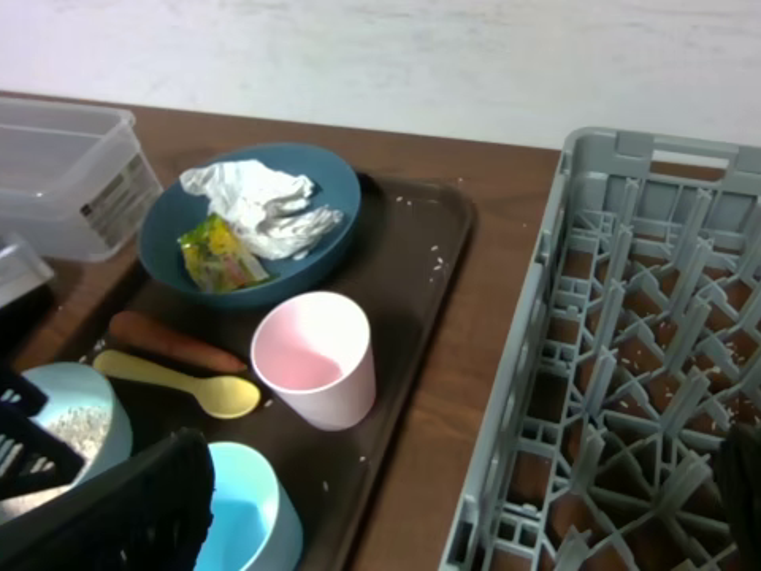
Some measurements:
Operator: Would the gripper be moving away from the pink cup if it traveled left? Write 1 for yes and 0 for no.
Robot: 0
Operator: Taking the pink cup as reference, does the carrot lie to the right or left of it in the picture?
Robot: left
